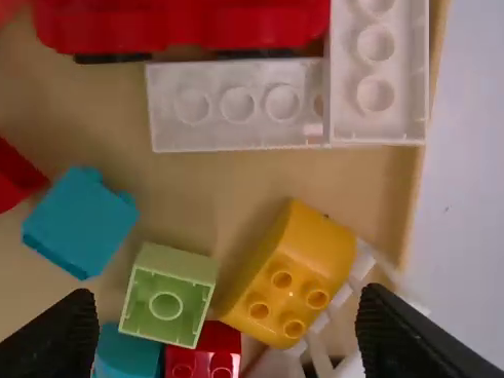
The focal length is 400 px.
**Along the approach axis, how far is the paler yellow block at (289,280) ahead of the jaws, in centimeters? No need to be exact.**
5

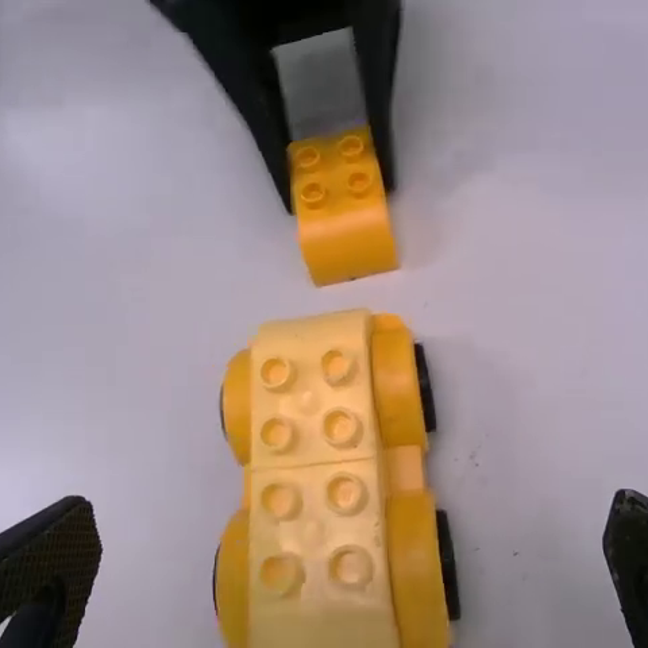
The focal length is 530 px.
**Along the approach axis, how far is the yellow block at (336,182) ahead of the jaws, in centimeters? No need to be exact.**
12

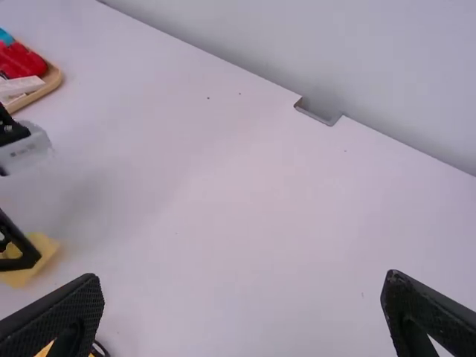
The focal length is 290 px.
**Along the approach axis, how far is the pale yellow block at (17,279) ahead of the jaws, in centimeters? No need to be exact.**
14

